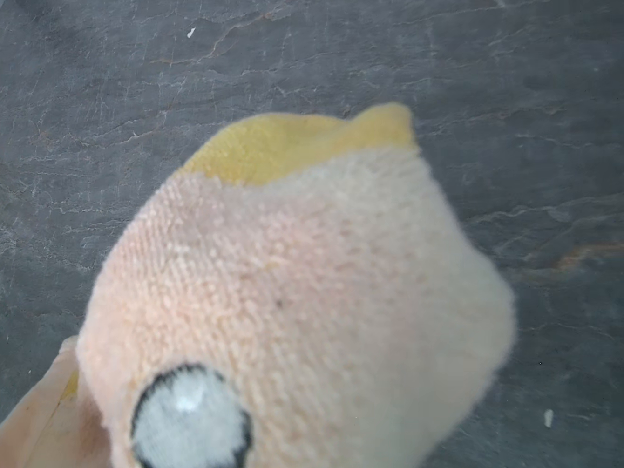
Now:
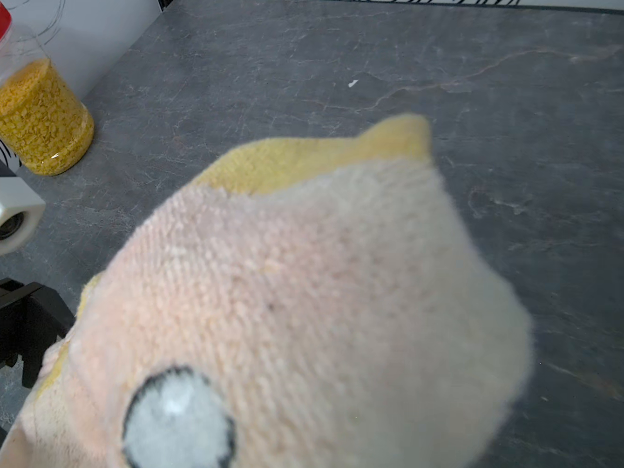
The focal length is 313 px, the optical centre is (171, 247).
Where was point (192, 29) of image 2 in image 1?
[37, 10]
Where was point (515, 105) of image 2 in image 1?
[327, 20]
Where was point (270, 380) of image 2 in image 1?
moved
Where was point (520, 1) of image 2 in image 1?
out of view
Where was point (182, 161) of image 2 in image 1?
[51, 158]
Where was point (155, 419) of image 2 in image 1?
moved
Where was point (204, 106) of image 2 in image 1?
[62, 93]
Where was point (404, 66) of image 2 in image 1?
[233, 2]
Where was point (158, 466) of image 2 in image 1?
moved
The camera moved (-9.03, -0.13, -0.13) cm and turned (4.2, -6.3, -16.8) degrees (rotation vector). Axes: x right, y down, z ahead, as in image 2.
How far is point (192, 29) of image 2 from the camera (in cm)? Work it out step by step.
Match in image 1: (37, 10)
Lens distortion: small, but non-square pixels can throw off triangulation
Depth by eye ≈ 56.2 cm
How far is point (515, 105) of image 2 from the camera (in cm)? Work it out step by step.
Match in image 1: (327, 20)
Lens distortion: small, but non-square pixels can throw off triangulation
Depth by eye ≈ 28.8 cm
